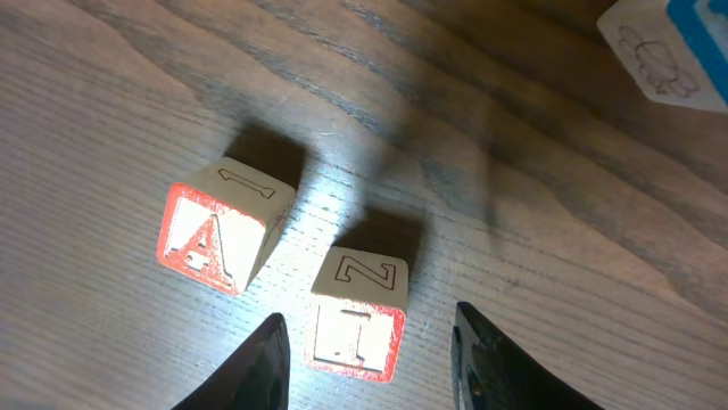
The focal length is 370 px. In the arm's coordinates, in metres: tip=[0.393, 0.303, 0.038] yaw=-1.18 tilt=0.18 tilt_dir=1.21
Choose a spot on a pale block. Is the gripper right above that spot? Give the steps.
Pale block: at (666, 34)
Where the gripper would land: (366, 305)
Gap right in the image ≈ 0.065 m
Gap up in the image ≈ 0.073 m
Image right, in the arm's axes = (cos(yaw), sin(yaw)) = (cos(-1.18), sin(-1.18)) = (0.381, -0.925)
Image up, in the arm's axes = (-sin(yaw), cos(yaw)) = (0.925, 0.381)
Move = gap right × image right + gap up × image up = 0.065 × (0.381, -0.925) + 0.073 × (0.925, 0.381) = (0.092, -0.032) m
Target = tip + move = (0.393, 0.303) + (0.092, -0.032) = (0.485, 0.271) m
Length of the move = √(0.092² + (-0.032)²) = 0.097 m
Lined up (within 0.02 m)? 0.097 ≥ 0.02, so no
